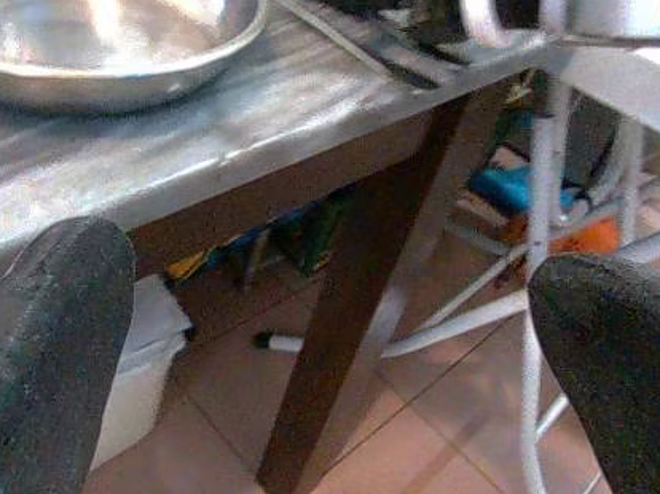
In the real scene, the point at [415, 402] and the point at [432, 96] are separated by 830 millimeters, point to point.
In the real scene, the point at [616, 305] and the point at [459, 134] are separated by 370 millimeters, point to point.
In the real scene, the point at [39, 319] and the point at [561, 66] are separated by 447 millimeters, point to point.
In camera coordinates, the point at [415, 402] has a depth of 1063 millimeters.
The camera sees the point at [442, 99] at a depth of 313 millimeters.
